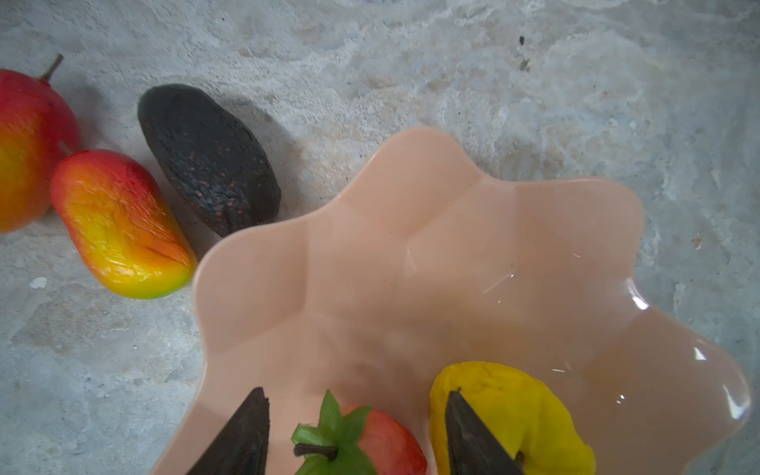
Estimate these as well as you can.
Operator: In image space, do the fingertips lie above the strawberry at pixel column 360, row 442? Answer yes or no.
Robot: Yes.
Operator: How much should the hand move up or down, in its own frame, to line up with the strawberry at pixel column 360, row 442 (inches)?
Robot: down 1.0
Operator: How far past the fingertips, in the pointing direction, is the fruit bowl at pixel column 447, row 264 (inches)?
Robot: 3.0
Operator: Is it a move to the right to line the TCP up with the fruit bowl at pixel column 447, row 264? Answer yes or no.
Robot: Yes.
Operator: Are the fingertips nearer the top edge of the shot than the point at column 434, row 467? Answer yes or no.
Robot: Yes.
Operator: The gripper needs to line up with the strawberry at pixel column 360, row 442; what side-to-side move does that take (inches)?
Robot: left 0.1
